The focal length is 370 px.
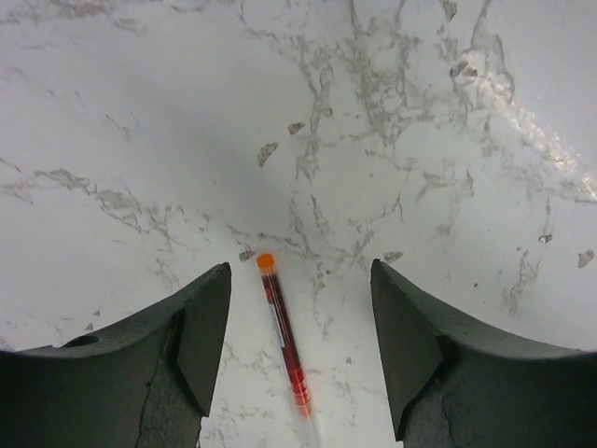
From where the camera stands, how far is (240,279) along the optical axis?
0.734 feet

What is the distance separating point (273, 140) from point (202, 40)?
62mm

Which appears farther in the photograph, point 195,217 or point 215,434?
point 215,434

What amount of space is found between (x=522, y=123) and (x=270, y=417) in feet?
0.78

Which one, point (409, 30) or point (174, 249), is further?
point (174, 249)

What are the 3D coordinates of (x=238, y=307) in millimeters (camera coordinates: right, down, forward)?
(-41, 51, 229)

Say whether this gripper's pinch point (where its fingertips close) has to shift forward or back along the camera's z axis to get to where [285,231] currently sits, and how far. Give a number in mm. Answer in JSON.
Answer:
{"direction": "forward", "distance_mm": 62}

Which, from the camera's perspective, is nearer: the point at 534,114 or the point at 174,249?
the point at 534,114

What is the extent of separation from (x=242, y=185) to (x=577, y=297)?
0.658 feet

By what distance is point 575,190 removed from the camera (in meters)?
0.19

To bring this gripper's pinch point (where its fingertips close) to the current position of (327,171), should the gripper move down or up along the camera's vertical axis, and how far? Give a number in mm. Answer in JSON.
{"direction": "up", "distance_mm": 48}

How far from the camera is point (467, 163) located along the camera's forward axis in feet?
0.62

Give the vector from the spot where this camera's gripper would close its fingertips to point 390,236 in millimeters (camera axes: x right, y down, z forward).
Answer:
(50, -12, 57)

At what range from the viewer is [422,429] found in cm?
8.7

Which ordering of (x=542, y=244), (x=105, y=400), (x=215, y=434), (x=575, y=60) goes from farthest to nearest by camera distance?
1. (x=215, y=434)
2. (x=542, y=244)
3. (x=575, y=60)
4. (x=105, y=400)

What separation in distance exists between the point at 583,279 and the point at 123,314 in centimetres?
27.9

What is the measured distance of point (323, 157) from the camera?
0.20 meters

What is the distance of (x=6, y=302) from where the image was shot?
0.25 m

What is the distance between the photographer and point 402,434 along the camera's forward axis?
0.344 ft

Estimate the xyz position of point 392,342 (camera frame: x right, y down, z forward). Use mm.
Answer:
(28, 37, 116)

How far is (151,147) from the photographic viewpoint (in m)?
0.21

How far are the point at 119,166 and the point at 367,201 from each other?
144 millimetres

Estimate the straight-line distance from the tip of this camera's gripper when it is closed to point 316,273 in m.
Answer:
0.07

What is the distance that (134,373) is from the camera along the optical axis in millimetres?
66

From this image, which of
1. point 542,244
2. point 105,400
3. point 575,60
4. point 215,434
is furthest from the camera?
point 215,434

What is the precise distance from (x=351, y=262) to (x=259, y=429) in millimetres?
142

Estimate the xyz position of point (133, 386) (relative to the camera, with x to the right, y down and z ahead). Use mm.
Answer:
(-31, 29, 66)
